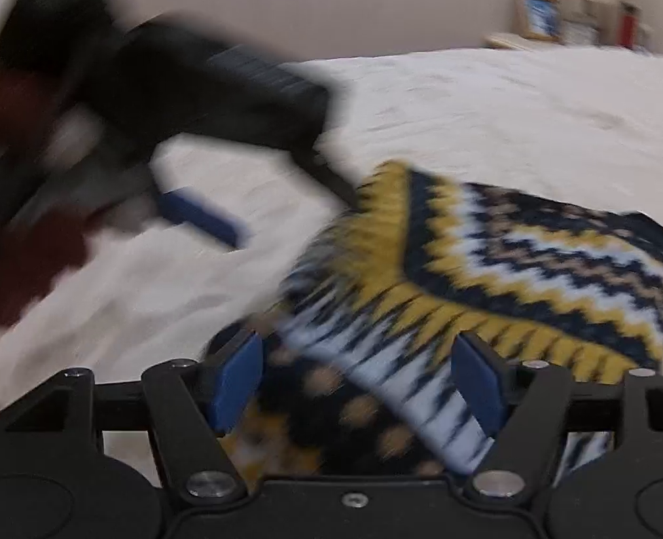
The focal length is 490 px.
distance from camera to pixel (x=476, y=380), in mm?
Depth: 112 millimetres.

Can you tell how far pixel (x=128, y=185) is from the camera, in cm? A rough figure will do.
Roughly 21 centimetres from the viewpoint.

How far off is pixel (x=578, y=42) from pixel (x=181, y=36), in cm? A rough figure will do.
roughly 138 centimetres

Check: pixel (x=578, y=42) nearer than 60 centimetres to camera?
no

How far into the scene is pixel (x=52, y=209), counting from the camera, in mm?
The camera is 174 millimetres from pixel (x=52, y=209).

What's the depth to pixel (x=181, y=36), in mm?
That's 163 millimetres.

